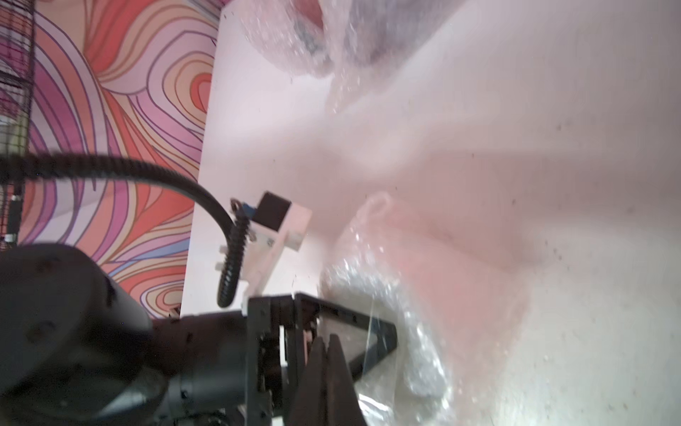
<question>Need the farther of the spot at (160, 143) and the spot at (383, 355) from the camera.
[1] the spot at (383, 355)
[2] the spot at (160, 143)</question>
<answer>[2]</answer>
<question>The spot at (115, 58) and the spot at (581, 110): which is further from the camera?
[1] the spot at (115, 58)
[2] the spot at (581, 110)</question>
<answer>[1]</answer>
<question>Calculate the distance from the spot at (115, 58) to the spot at (160, 143).
[1] 0.10 m
[2] 0.16 m
[3] 0.46 m
[4] 0.28 m</question>
<answer>[2]</answer>
<question>What's the distance from my viewpoint to the spot at (248, 317)?
[1] 0.14 m
[2] 0.25 m
[3] 0.08 m
[4] 0.04 m</question>
<answer>[1]</answer>
<question>Which is the closer of the two, the spot at (609, 133) or the spot at (238, 154)?
[1] the spot at (609, 133)
[2] the spot at (238, 154)</question>
<answer>[1]</answer>
<question>How distant is the spot at (383, 355) from the spot at (238, 154)?
[1] 0.20 m
[2] 0.41 m
[3] 0.14 m
[4] 0.29 m</question>
<answer>[2]</answer>
